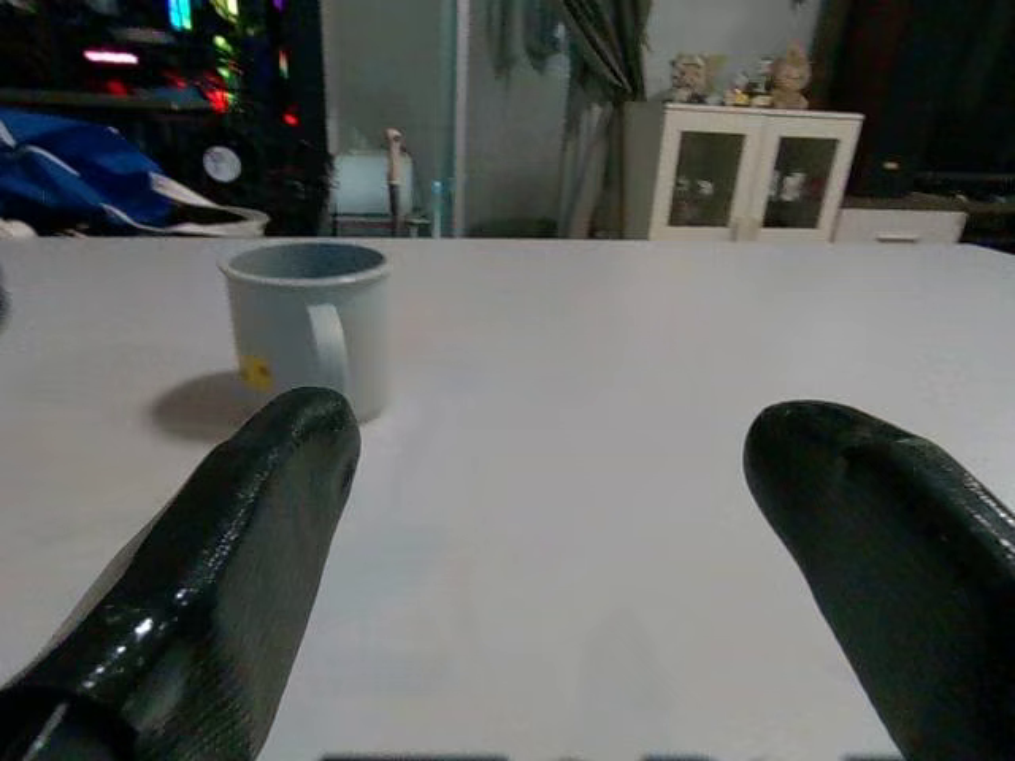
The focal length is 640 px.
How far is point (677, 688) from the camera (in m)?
0.19
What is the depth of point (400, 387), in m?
0.36
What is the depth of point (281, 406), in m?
0.09
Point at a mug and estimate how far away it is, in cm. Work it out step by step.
Position in the image: (308, 302)
Opposite edges: (234, 330), (386, 332)
Apparent size = sqrt((386 - 234)^2 + (332 - 330)^2) = 152 px
Real size ≈ 7.1 cm
Distance from the camera = focal length * real size / apparent size = 640 * 7.1 / 152 = 29.9 cm
